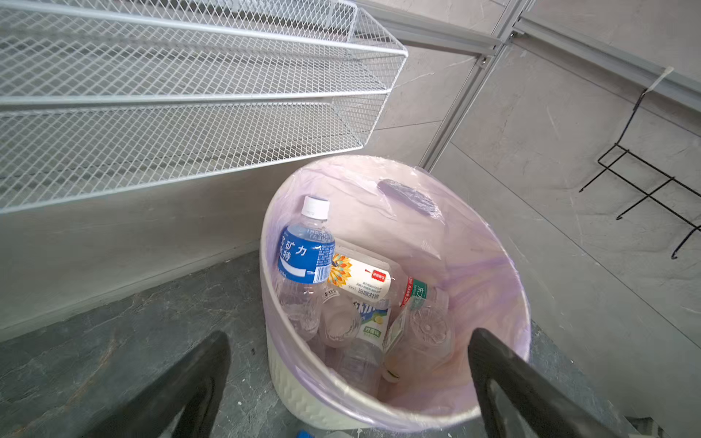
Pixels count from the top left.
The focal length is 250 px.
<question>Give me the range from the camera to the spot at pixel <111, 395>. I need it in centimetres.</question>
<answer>32.7 centimetres</answer>
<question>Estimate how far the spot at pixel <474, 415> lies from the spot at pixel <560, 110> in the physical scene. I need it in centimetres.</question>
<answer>60.7 centimetres</answer>
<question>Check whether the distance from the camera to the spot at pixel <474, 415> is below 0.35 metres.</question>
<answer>Yes</answer>
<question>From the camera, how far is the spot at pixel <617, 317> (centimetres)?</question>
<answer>53.6 centimetres</answer>
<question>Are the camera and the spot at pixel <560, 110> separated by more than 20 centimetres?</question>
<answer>Yes</answer>
